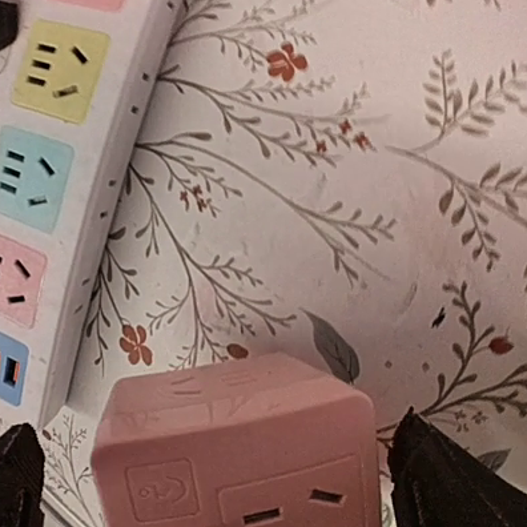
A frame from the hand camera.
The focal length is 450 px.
To end up at the peach cube adapter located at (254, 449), should the socket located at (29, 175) be nudged left or right? right
For the gripper to reach the socket, is the correct image-space direction down or up? up
To land on the socket, should the peach cube adapter move up or down on screen? up
If the robot picked up the peach cube adapter and carried it to the socket, would that object end up farther from the camera or closer to it than where it started? farther
